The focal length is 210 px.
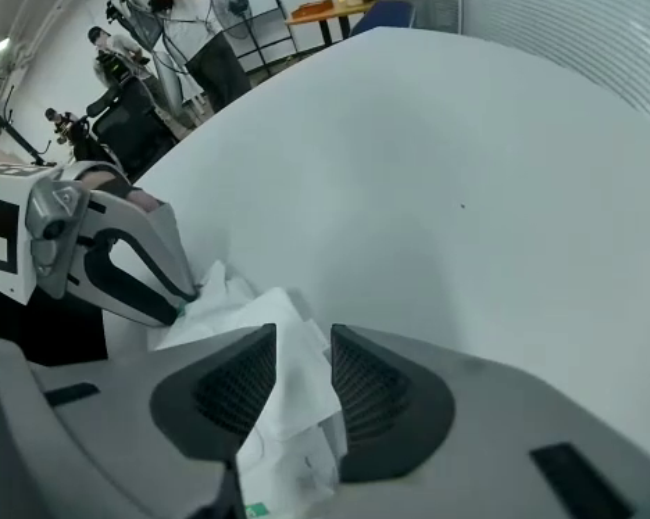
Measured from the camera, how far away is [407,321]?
0.511 ft

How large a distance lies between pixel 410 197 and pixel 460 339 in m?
0.130

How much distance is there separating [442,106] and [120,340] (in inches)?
21.85

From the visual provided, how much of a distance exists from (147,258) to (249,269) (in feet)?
0.303

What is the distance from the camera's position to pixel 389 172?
209 millimetres

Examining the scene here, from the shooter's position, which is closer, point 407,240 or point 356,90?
point 407,240

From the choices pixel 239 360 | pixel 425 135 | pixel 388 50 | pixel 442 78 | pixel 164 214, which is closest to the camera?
pixel 239 360

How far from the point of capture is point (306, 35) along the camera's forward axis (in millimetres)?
2255

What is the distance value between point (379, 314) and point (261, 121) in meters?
0.359

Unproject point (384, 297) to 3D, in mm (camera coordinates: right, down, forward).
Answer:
(47, 31, 166)

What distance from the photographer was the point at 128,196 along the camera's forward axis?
118 millimetres

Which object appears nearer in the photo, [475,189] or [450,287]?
[450,287]

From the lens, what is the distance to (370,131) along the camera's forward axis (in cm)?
24.2

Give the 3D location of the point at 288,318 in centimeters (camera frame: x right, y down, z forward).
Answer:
(-2.7, 4.4, 15.4)

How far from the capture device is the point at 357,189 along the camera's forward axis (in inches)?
8.24

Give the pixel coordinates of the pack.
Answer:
[288,426]

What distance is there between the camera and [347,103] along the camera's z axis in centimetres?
28.0

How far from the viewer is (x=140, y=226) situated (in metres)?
0.123
